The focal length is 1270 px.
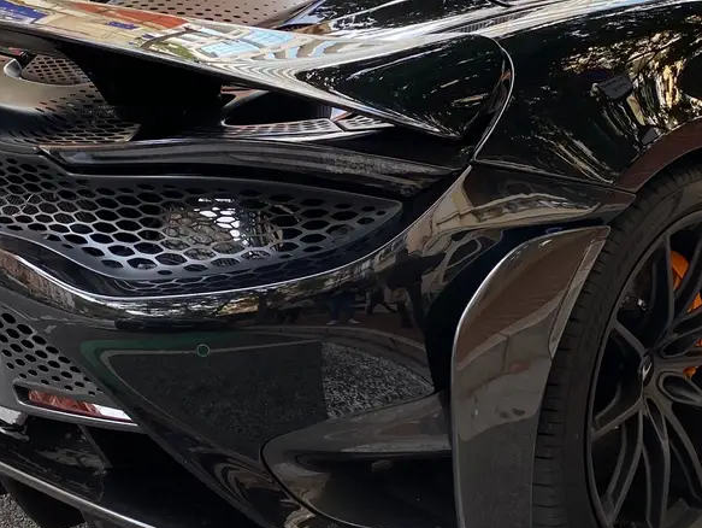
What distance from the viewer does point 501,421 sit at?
5.69 ft

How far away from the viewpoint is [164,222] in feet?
5.74

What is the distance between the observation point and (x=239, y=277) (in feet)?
5.48

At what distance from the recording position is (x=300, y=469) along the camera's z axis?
173 centimetres

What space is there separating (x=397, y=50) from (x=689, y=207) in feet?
1.78

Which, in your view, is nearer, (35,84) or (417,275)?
(417,275)

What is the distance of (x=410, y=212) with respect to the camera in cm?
167

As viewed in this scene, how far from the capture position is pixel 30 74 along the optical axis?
2.03 m

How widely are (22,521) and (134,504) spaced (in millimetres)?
757

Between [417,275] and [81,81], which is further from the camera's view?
[81,81]

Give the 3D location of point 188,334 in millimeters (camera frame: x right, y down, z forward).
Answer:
(-205, 87, 1668)

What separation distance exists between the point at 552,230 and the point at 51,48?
745 millimetres

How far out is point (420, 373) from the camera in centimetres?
170

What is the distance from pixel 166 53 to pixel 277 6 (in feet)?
1.74

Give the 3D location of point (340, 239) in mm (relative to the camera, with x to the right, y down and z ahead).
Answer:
(-13, -34, 1672)

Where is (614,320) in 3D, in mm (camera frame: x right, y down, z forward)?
(399, 85, 1912)

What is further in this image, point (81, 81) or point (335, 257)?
point (81, 81)

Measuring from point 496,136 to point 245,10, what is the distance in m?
0.68

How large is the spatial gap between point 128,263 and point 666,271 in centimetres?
82

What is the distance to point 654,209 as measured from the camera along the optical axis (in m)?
1.87

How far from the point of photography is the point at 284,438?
1717 millimetres
